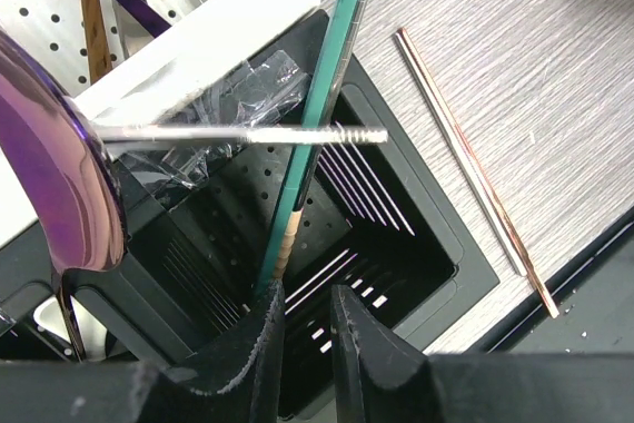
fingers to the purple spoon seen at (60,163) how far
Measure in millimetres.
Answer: Around 92 millimeters, I'd say.
